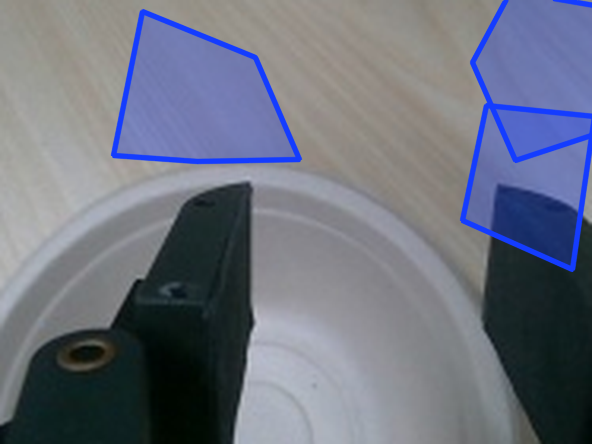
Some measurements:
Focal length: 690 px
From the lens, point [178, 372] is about 7.5 cm away.
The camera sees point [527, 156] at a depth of 21.8 cm.
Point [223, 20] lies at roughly 25.5 cm from the camera.
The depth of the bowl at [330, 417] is 19.7 cm.
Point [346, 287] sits 18.6 cm from the camera.
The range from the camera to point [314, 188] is 17.5 cm.
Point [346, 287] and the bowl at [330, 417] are 3.9 cm apart.
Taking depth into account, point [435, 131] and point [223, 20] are 9.1 cm apart.
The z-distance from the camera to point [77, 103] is 25.1 cm.
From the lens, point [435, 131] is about 22.5 cm away.
